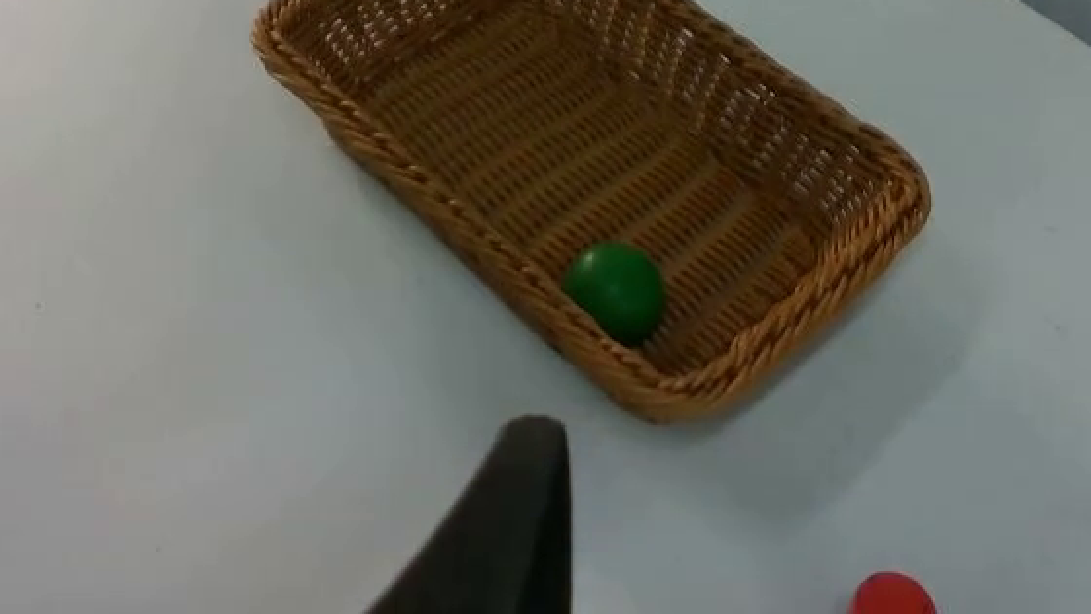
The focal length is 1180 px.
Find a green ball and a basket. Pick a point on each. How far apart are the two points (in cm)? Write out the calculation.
Green ball: at (612, 281), depth ≈ 49.1 cm
Basket: at (552, 106), depth ≈ 61.7 cm
Difference in the image plane ≈ 8.7 cm
Depth difference = 61.7 − 49.1 = 12.6 cm
Total distance = √(difference in the image plane² + depth difference²) = √(8.7² + 12.6²) = 15.3 cm
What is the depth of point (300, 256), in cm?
54.9
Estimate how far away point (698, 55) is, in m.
0.595
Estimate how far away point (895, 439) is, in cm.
51.5
